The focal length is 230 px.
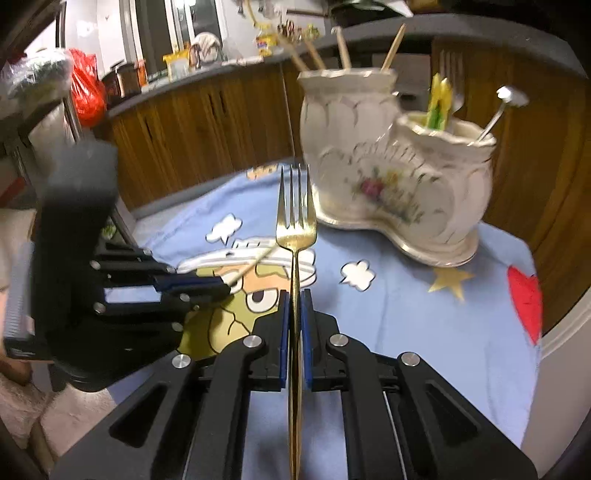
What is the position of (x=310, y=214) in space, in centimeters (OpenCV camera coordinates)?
(1.2, -1.9, 15.2)

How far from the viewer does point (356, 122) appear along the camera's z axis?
14.1cm

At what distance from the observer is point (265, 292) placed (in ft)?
0.611

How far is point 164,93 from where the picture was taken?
2.981ft

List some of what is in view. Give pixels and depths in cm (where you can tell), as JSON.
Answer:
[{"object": "cream ceramic two-part utensil holder", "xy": [399, 185], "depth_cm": 14.7}, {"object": "blue cartoon tablecloth", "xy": [425, 318], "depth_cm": 14.4}, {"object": "red bag", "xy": [87, 92]}, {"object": "gold fork", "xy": [296, 225], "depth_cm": 14.9}]

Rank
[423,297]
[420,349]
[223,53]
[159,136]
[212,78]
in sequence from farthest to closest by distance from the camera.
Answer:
[223,53] → [159,136] → [212,78] → [423,297] → [420,349]

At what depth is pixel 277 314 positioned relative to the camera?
9.8 cm

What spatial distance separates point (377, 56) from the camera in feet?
1.294

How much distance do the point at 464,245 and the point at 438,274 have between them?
3.5cm

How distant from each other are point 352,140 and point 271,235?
0.426 ft

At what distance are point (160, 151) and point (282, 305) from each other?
1398 millimetres

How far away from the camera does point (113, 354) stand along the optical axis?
74mm

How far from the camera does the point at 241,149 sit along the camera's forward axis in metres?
1.295

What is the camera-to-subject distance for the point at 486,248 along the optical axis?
0.172 meters

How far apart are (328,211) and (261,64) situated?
126.2 centimetres

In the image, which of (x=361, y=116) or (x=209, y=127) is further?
(x=209, y=127)

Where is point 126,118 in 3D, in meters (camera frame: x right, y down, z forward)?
(-0.957, -0.713, 0.892)

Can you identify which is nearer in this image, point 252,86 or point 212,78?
point 212,78
